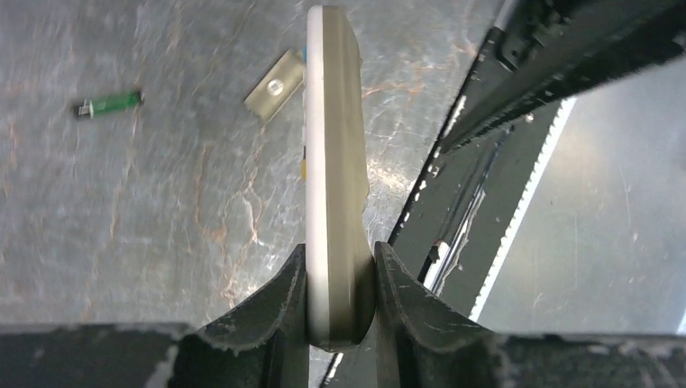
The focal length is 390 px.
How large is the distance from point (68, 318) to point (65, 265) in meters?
0.037

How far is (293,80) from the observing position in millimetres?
308

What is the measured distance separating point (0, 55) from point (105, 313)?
0.178 metres

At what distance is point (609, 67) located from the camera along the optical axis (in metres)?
0.107

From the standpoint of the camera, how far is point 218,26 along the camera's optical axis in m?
0.286

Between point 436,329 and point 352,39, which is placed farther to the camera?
point 352,39

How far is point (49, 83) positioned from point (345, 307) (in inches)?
10.24

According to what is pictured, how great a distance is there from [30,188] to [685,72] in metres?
0.693

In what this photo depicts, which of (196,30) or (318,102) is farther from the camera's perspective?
(196,30)

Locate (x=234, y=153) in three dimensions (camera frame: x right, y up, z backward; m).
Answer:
(-0.082, 0.031, -0.297)

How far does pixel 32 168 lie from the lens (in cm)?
25.2

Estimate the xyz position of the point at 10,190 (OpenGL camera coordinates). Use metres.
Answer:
(-0.212, 0.002, -0.249)

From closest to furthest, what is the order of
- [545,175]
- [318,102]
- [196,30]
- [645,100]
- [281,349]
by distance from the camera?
[281,349] → [318,102] → [196,30] → [545,175] → [645,100]

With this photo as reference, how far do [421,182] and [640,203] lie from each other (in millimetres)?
316

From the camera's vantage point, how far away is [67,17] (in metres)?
0.253

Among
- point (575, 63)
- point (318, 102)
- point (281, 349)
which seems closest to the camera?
point (281, 349)

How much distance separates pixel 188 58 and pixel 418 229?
0.772ft

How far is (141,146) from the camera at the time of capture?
27.4 centimetres

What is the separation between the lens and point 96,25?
0.259 metres

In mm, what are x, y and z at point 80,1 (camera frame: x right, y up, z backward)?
(-170, 125, -255)

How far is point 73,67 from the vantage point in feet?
0.840

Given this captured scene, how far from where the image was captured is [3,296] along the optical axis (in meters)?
0.252

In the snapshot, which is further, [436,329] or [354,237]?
[354,237]
